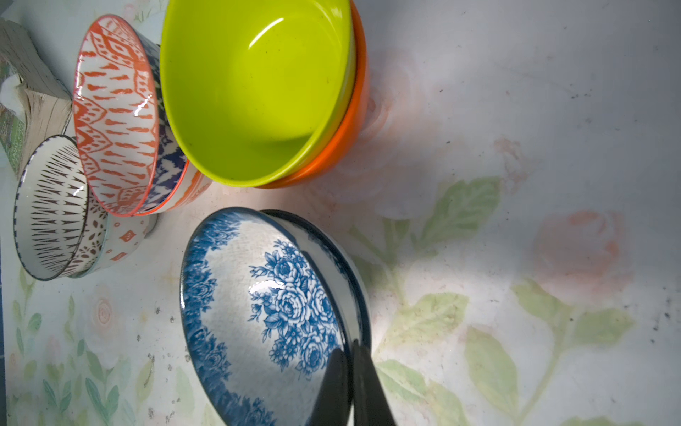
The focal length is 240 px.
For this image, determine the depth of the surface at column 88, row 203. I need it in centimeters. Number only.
18.3
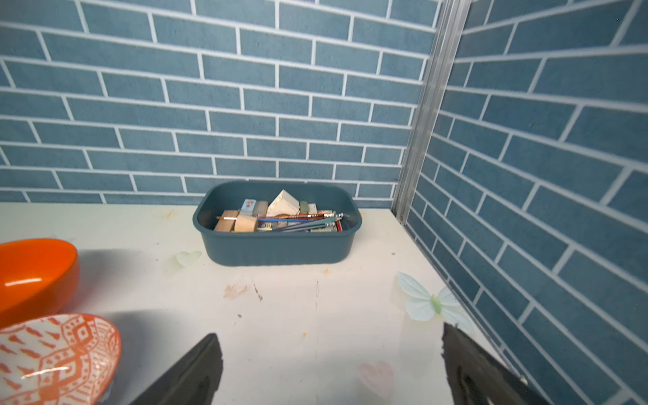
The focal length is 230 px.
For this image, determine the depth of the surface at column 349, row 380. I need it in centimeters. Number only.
23.1
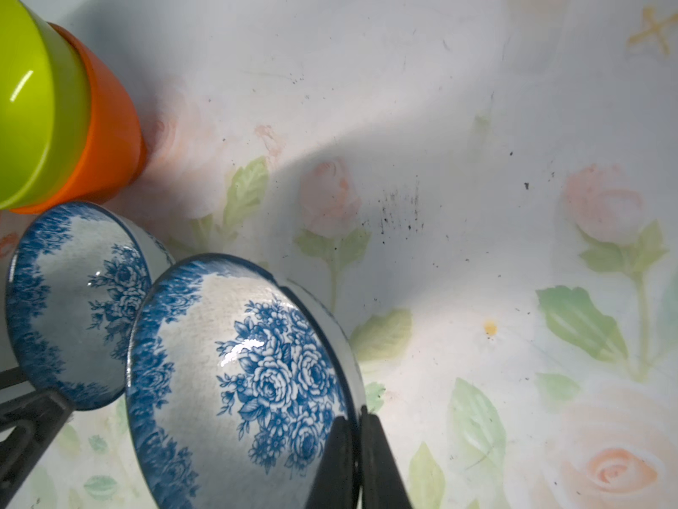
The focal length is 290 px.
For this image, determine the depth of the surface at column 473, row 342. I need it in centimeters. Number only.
17.0
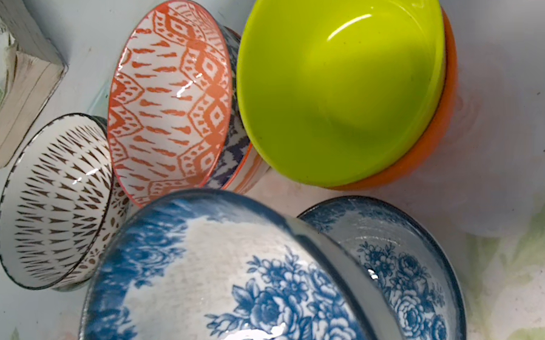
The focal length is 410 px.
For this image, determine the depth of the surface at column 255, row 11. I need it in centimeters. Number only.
22.9
